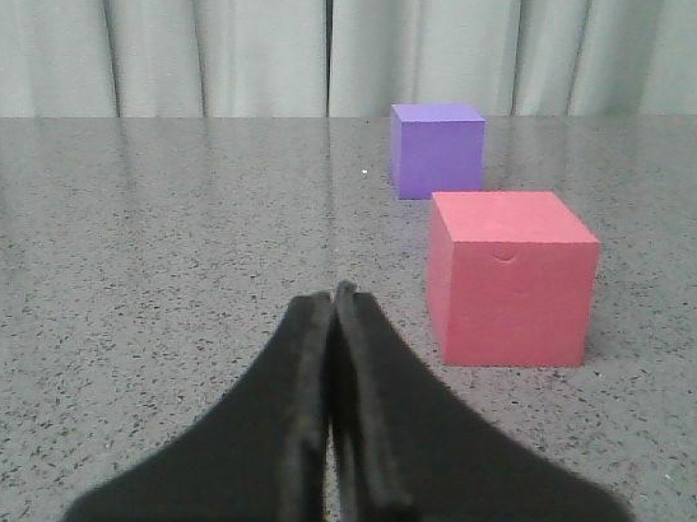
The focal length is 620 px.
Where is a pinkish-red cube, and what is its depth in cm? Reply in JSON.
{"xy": [512, 256], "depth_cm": 25.5}
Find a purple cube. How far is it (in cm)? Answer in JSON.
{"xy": [436, 136], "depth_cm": 44.9}
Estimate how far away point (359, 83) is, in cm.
70.7
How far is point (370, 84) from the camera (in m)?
0.71
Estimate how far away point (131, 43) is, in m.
0.69
